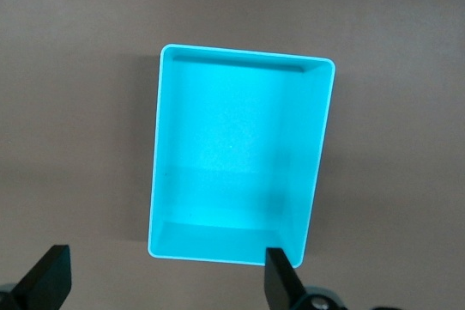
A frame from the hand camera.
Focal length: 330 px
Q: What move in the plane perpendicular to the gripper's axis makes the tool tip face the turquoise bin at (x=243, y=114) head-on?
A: Right by 0.10 metres, up by 0.04 metres
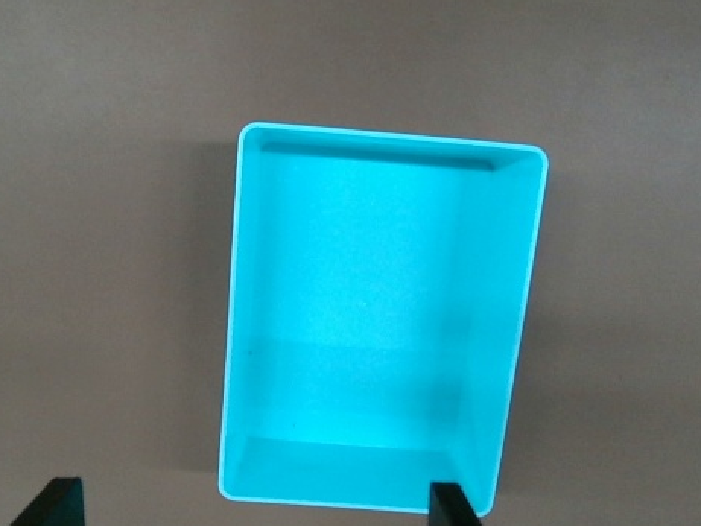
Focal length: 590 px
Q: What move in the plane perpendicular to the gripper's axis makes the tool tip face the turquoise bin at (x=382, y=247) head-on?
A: Right by 0.09 metres, up by 0.04 metres
